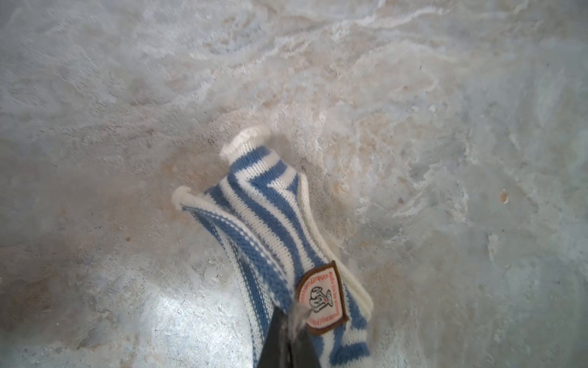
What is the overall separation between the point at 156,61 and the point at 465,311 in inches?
13.80

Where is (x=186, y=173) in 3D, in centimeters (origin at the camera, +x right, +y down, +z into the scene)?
(-8.9, -2.1, 19.0)

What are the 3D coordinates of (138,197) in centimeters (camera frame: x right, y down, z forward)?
(-13.2, -0.1, 18.8)

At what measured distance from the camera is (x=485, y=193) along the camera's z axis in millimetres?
179

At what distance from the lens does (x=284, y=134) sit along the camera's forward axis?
0.193 m

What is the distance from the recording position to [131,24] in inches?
8.59

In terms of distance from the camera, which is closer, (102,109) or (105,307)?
(105,307)

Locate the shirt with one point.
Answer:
(267,229)

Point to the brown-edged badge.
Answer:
[321, 297]

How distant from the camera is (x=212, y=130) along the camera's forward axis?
196 millimetres

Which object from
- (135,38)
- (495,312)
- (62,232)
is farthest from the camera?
(135,38)

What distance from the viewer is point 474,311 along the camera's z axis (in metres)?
0.164

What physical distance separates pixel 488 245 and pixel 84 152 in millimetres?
369

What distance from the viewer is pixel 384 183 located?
183mm

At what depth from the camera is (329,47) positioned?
206 mm

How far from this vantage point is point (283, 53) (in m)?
0.207

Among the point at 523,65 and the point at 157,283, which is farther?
the point at 523,65

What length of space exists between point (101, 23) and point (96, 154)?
0.451ft

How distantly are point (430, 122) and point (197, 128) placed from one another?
0.217 metres
